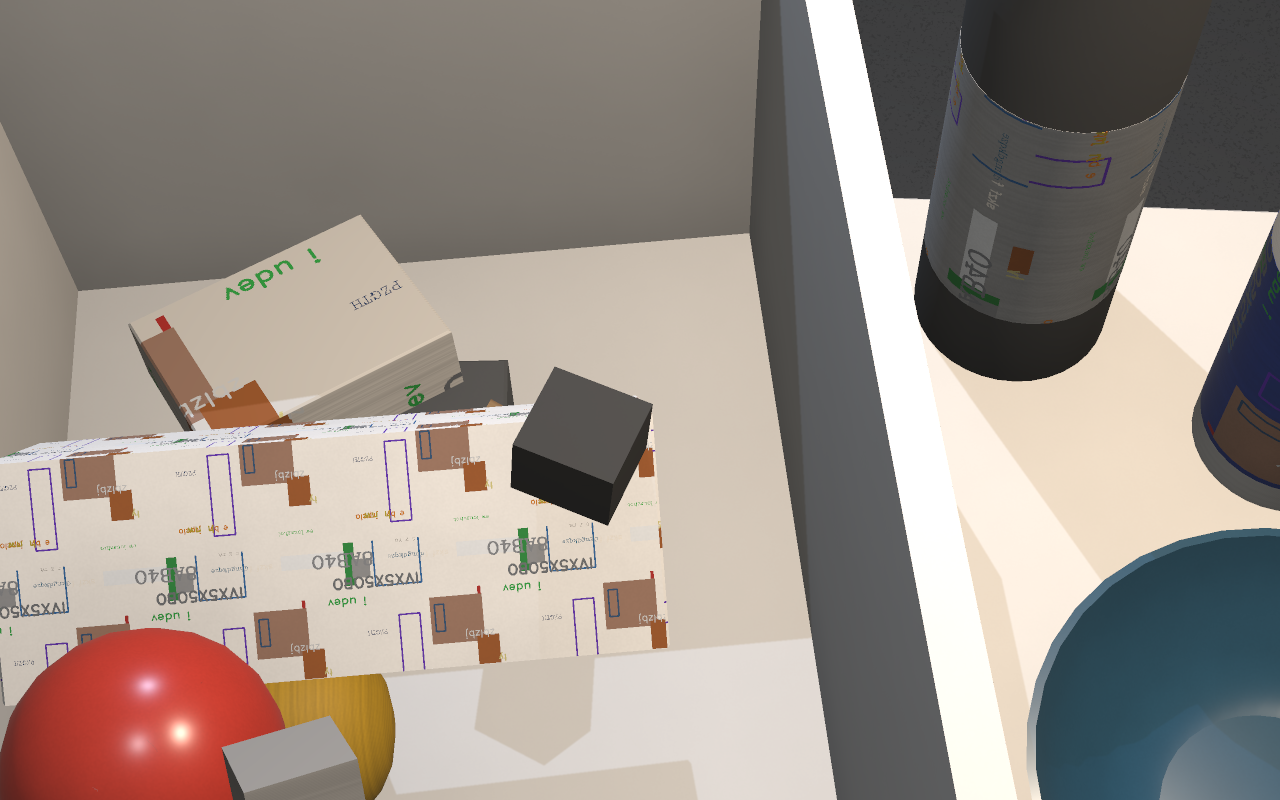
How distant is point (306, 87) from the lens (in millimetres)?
687

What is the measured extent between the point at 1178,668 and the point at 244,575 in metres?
0.327

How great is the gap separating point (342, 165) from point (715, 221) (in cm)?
15.3

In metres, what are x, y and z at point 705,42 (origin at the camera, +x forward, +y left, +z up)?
(0.687, -0.023, 0.128)

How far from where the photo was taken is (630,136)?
72.7 centimetres

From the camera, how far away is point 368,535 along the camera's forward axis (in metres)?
0.559

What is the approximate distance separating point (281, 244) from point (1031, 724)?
0.346m

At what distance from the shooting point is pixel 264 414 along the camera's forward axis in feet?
2.123

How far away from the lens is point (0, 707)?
62.8 centimetres

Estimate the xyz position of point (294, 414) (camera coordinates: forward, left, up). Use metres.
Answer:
(0.649, 0.117, -0.005)

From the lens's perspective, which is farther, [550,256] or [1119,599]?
[550,256]

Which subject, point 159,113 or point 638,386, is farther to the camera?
point 638,386

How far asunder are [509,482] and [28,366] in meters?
0.230

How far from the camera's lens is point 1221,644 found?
674mm

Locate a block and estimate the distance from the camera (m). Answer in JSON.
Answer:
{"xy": [580, 445], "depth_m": 0.534}

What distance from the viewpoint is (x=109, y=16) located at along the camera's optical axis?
25.52 inches

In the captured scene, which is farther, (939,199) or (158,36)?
(939,199)

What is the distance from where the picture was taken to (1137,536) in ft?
2.338
